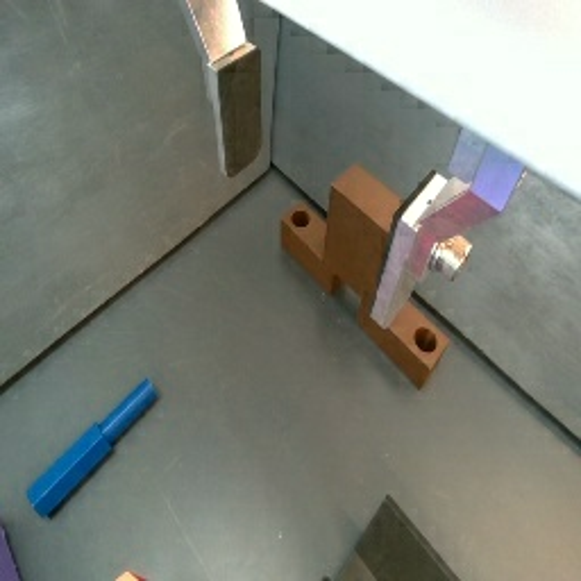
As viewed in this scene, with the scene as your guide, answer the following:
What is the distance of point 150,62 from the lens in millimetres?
355

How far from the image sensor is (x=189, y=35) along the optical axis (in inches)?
14.74

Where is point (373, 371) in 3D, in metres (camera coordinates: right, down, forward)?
(0.080, 0.052, 0.319)

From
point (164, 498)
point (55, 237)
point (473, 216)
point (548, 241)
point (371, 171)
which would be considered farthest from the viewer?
point (371, 171)

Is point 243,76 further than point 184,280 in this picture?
No

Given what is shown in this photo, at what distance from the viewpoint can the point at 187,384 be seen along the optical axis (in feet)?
1.024

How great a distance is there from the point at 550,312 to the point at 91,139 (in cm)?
42.0

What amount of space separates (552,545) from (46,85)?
490 millimetres

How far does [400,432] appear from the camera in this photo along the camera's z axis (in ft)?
0.960

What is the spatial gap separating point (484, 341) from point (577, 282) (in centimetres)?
7.6

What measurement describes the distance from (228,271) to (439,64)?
0.316m

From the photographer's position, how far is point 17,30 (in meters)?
0.297

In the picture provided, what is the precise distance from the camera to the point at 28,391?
30.8 centimetres

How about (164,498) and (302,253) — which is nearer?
(164,498)

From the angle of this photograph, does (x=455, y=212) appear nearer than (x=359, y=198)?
Yes

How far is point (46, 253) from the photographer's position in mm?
316

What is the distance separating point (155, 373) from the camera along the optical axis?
12.49 inches

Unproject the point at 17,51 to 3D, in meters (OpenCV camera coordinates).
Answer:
(-0.225, -0.153, 0.298)

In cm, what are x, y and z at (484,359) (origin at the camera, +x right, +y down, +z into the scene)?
(18.4, 4.6, 32.3)

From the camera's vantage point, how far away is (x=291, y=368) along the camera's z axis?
0.319m

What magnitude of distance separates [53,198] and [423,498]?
1.198 ft

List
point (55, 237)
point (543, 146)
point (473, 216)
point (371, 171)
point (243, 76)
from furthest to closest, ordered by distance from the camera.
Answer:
point (371, 171)
point (55, 237)
point (243, 76)
point (473, 216)
point (543, 146)
